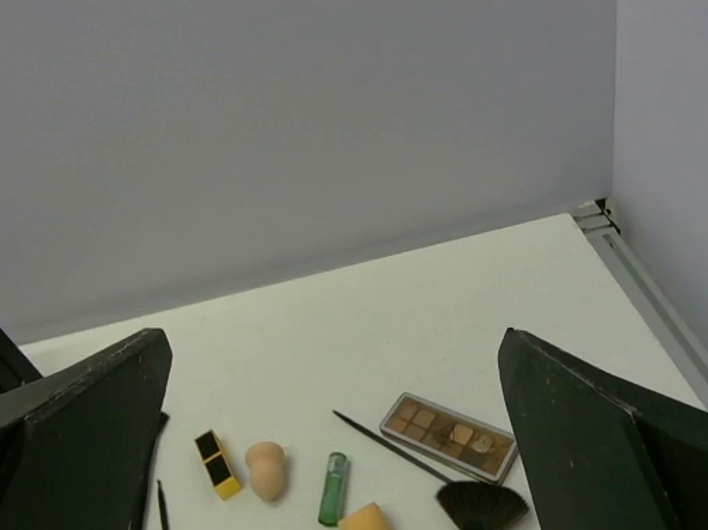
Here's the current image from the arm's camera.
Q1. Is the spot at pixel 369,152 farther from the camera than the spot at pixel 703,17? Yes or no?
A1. yes

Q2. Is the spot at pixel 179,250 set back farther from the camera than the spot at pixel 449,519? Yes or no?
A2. yes

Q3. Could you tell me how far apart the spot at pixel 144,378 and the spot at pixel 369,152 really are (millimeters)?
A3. about 619 mm

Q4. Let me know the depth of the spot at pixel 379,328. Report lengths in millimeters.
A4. about 678 mm

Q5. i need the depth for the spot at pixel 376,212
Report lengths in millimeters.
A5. about 780 mm

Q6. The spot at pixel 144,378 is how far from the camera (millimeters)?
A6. about 129 mm

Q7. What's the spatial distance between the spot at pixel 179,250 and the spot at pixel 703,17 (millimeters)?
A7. about 667 mm

